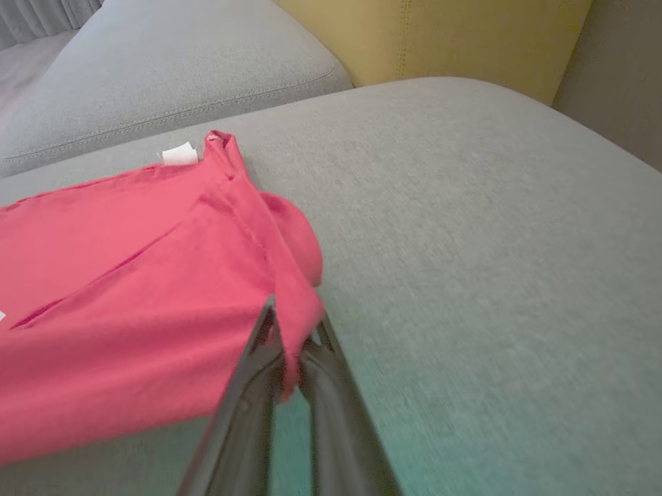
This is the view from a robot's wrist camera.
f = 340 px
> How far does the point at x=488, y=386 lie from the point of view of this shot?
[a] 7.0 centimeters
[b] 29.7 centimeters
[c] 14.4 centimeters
c
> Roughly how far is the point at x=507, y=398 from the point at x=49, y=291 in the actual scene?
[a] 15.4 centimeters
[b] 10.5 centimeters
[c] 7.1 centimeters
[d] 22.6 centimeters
d
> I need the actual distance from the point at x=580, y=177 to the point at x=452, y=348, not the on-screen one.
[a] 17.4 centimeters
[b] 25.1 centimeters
a
